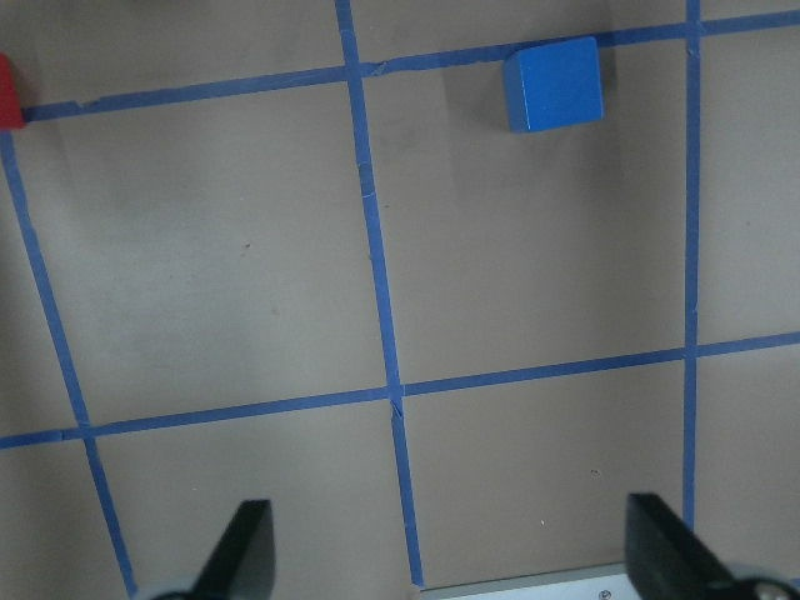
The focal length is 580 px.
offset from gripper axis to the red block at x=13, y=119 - Left 27.4 centimeters, then up 15.8 centimeters
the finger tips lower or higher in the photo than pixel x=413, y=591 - Higher
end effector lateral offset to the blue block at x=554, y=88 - Right 8.2 centimeters
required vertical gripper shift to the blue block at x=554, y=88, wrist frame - Up 17.1 centimeters
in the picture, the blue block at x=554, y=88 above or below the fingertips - Above
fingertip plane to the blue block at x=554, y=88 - 21.6 centimeters
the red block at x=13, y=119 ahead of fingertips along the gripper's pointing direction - 24.1 centimeters
